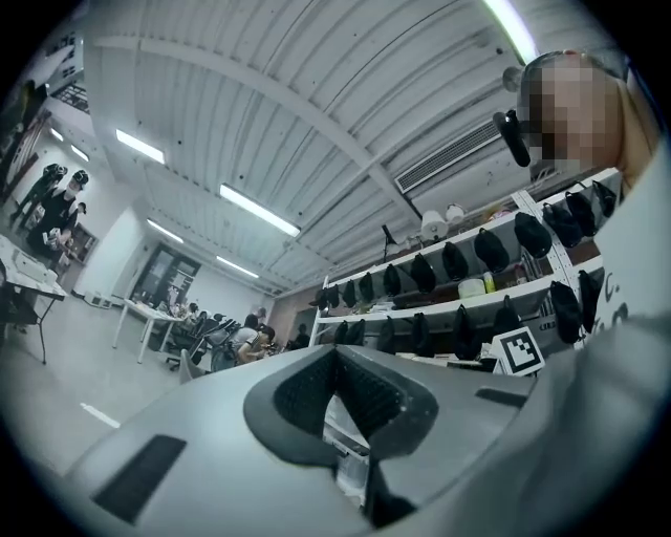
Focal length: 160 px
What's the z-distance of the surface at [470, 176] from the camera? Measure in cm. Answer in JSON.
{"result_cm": 121.9}
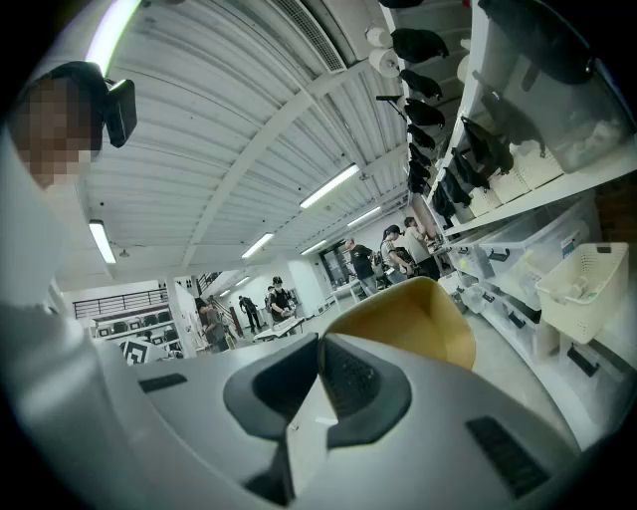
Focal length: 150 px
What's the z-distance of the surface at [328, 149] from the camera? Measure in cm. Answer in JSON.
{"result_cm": 228.7}
